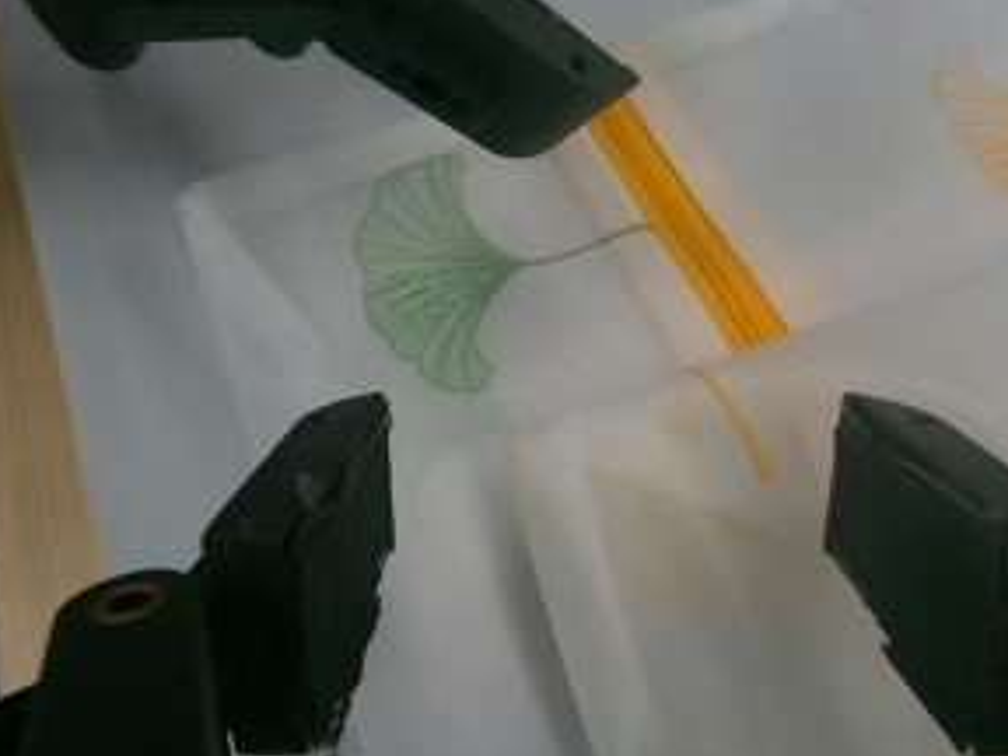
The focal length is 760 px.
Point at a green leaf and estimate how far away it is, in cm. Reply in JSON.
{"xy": [432, 285], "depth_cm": 15.6}
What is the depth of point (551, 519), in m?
0.129
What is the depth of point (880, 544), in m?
0.086
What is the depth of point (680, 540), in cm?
12.6
